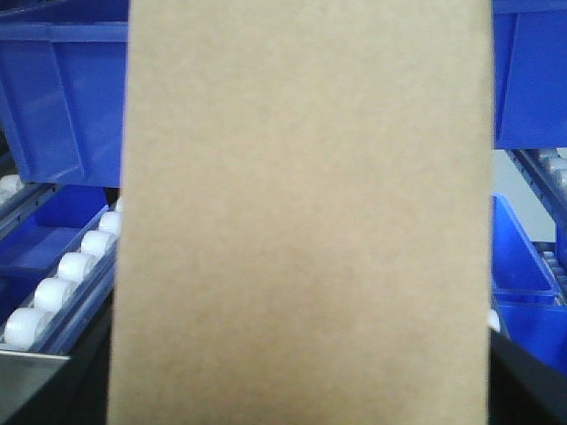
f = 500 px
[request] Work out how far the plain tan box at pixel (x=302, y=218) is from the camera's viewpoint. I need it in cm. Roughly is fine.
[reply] around 7 cm
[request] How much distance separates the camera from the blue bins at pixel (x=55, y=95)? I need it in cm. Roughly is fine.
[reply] around 49 cm
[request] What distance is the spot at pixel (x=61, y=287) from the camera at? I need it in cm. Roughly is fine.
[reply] around 43 cm
